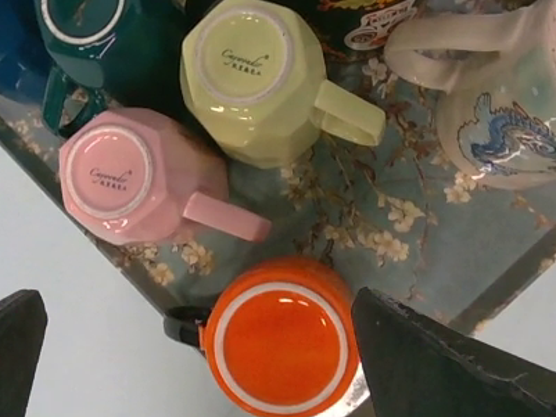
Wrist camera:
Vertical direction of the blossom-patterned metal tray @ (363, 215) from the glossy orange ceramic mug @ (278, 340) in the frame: up
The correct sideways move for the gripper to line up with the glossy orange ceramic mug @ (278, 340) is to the right.
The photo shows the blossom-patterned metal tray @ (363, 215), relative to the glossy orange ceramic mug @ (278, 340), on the right.
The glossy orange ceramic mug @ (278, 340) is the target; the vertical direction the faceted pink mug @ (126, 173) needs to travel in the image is down.
